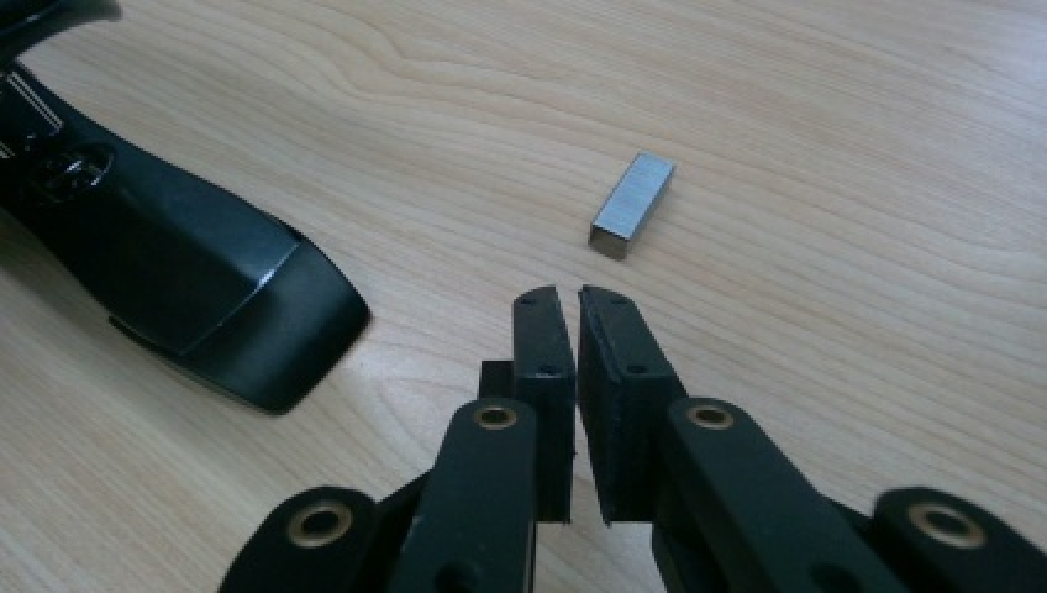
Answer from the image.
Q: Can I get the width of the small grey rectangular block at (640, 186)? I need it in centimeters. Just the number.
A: 1.3
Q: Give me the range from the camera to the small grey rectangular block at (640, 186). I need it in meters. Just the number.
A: 0.165
